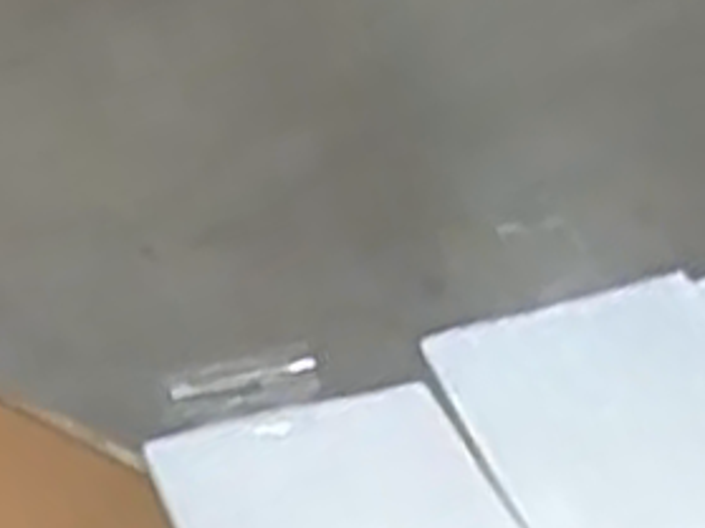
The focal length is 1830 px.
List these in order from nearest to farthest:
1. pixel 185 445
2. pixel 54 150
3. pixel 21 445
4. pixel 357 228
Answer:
pixel 185 445, pixel 21 445, pixel 54 150, pixel 357 228

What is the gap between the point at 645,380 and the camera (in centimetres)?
48.1

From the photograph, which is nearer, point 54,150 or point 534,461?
point 534,461

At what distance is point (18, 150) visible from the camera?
5.349ft

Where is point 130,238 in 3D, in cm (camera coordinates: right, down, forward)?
(-19.6, -2.2, 160.8)

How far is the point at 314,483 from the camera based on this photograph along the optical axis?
1.477 feet

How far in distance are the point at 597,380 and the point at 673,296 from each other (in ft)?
0.144

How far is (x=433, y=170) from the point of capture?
1880 millimetres

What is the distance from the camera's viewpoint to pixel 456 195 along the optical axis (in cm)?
188.8

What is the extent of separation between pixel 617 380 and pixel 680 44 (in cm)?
146.1

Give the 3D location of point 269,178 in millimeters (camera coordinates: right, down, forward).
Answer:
(-83, -85, 1807)

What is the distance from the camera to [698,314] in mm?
506

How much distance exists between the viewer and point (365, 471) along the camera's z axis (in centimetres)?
45.1

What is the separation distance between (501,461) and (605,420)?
0.102ft

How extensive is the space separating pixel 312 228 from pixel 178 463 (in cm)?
136.2

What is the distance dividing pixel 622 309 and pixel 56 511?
1.771 feet

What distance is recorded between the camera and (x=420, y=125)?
188.6cm

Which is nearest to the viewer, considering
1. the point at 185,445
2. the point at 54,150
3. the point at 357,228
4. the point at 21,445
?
the point at 185,445

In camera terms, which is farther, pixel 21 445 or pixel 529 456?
pixel 21 445

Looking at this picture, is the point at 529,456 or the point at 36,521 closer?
the point at 529,456

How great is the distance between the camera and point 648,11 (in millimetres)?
1918

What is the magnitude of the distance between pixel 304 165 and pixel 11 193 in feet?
1.083

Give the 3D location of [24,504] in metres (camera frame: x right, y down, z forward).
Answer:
(-0.177, 0.129, 0.985)
